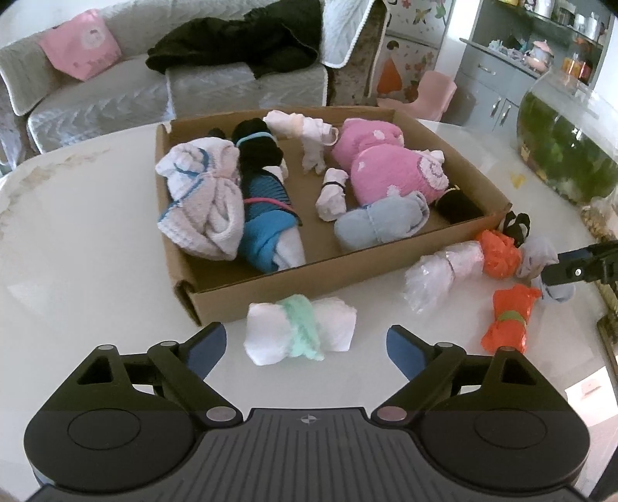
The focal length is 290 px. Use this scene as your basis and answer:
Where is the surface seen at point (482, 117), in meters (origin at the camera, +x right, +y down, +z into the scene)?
(0.794, -0.668, 1.031)

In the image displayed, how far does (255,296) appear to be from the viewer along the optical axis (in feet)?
0.566

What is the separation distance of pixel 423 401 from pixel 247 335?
113 mm

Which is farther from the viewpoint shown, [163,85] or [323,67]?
[323,67]

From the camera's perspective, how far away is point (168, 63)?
29.20 inches

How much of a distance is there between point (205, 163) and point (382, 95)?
1.420m

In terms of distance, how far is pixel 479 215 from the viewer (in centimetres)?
26.5

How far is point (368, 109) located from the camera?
0.356 metres

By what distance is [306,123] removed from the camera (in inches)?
10.58

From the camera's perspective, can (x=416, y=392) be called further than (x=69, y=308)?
No

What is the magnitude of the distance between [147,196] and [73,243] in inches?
3.55

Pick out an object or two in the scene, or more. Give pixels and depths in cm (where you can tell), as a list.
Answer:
- white table (89, 239): 21.0 cm
- cardboard box (293, 276): 17.1 cm
- mint-green band (301, 328)

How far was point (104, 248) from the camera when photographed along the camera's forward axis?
0.680ft

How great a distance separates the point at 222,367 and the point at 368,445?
14.0 cm

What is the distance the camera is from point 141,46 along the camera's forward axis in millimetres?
918

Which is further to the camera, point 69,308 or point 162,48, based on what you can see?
point 162,48

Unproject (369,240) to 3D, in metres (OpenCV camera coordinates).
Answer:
(0.043, -0.016, 0.204)

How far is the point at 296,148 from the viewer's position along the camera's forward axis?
317 mm
